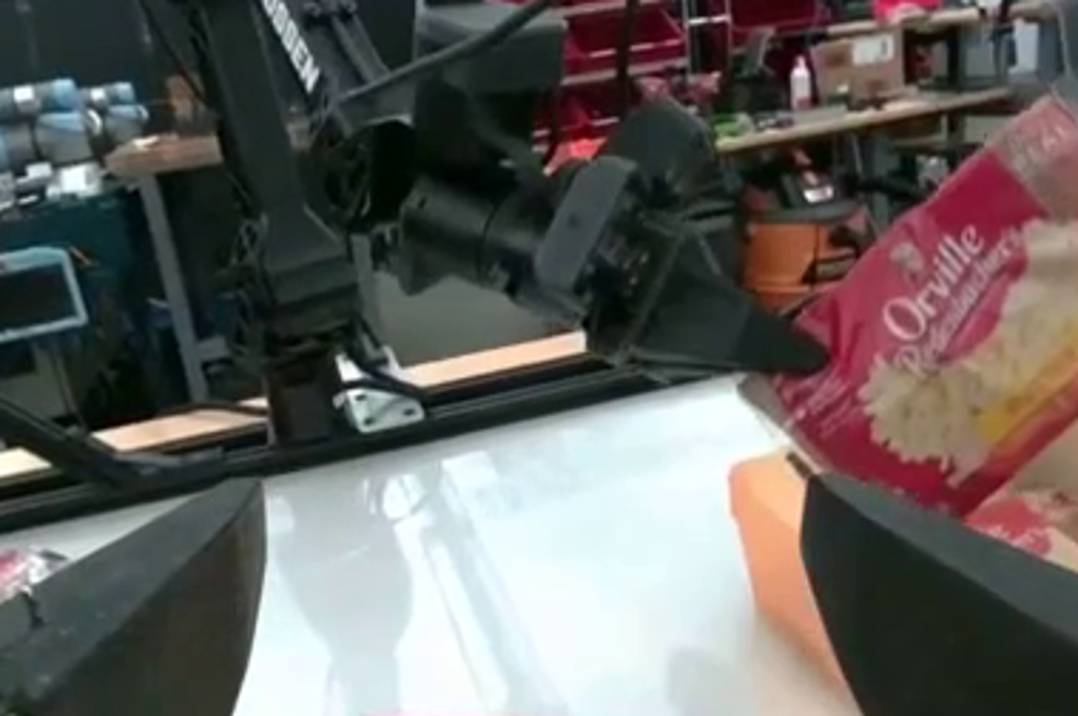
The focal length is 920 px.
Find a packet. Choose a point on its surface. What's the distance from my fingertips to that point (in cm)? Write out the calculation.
Where the fingertips would meet: at (534, 510), depth: about 10.9 cm
Packet: at (1028, 282), depth: about 33.3 cm
Forward = object depth - fingertip depth = 33.3 - 10.9 = 22.4 cm
Right of the fingertips: about 20.2 cm
Down from the fingertips: about -4.5 cm
Distance = sqrt(forward^2 + right^2 + down^2) = sqrt(22.4^2 + 20.2^2 + (-4.5)^2) = 30.5 cm
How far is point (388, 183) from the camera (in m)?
0.459
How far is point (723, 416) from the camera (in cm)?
64.1
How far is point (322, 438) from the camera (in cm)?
67.0
